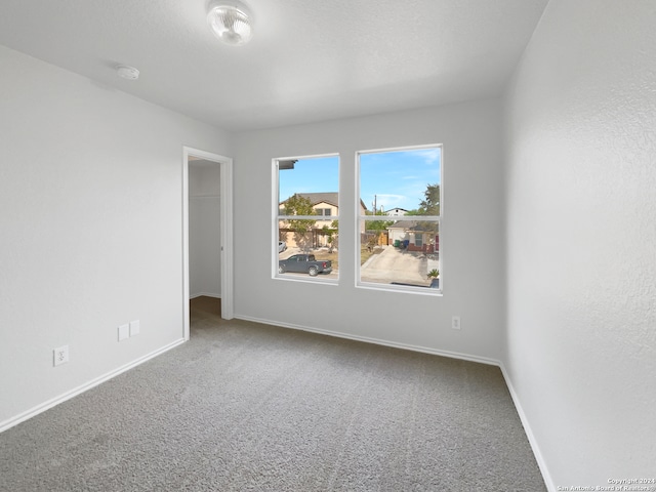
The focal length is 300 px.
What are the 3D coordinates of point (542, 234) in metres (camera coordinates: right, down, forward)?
(1.18, -0.06, 1.67)

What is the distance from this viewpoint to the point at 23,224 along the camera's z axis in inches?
82.7

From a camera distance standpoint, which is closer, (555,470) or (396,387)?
(555,470)

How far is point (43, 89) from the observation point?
7.18 feet

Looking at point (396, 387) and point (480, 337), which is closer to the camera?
point (396, 387)

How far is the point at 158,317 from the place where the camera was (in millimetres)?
3156

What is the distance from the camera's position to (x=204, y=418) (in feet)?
6.88

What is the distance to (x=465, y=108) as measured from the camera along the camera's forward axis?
292cm

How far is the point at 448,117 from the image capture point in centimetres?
299

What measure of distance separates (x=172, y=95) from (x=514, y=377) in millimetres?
3814

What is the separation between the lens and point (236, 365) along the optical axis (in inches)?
113

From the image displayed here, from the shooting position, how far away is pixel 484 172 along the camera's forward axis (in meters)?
2.87

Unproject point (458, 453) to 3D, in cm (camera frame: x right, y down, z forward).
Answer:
(77, 123, 179)

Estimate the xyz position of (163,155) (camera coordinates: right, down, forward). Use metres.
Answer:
(-1.71, -0.94, 3.14)

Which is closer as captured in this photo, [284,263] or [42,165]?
[42,165]

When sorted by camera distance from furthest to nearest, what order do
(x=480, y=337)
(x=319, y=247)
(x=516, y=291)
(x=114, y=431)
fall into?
(x=319, y=247)
(x=480, y=337)
(x=516, y=291)
(x=114, y=431)

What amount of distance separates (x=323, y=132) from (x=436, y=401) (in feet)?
9.62

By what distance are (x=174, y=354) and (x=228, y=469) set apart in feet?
5.85

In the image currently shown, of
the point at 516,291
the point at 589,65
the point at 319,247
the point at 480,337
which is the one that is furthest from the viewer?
the point at 319,247

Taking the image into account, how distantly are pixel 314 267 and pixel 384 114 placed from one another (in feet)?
6.39

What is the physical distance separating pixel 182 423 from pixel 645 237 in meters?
2.52

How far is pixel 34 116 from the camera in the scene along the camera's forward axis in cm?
214

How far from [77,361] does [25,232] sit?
1079mm
